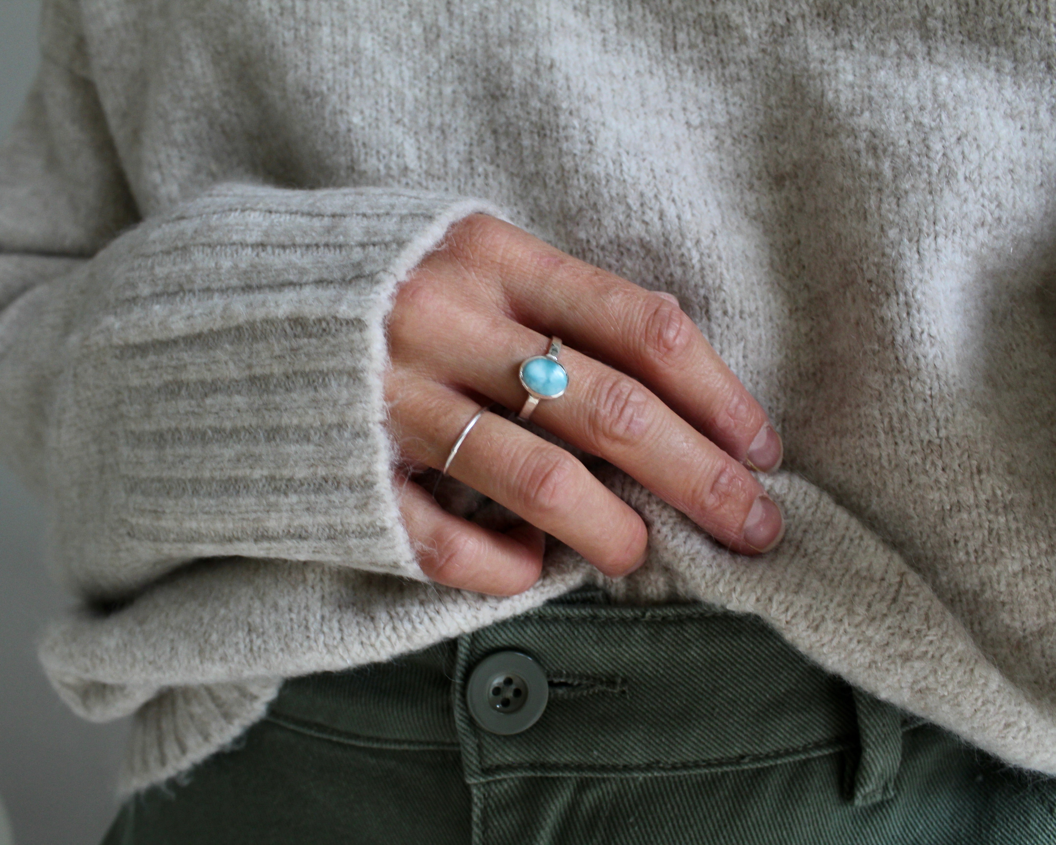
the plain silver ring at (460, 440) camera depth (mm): 269
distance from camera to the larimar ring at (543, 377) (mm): 265
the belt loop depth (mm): 262
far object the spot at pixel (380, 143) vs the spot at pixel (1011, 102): spot at pixel (380, 143)
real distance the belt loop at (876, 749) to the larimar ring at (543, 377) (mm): 124
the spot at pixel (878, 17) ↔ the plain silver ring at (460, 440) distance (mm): 157
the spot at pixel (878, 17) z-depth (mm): 280
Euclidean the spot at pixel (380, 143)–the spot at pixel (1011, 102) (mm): 174
